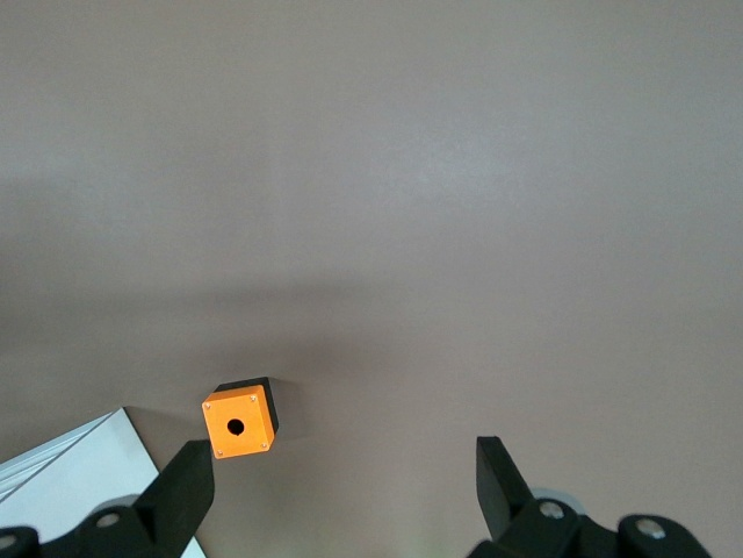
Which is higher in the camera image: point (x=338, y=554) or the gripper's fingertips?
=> the gripper's fingertips
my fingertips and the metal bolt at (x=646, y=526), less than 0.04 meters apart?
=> no
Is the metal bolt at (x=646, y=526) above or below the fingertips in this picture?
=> below
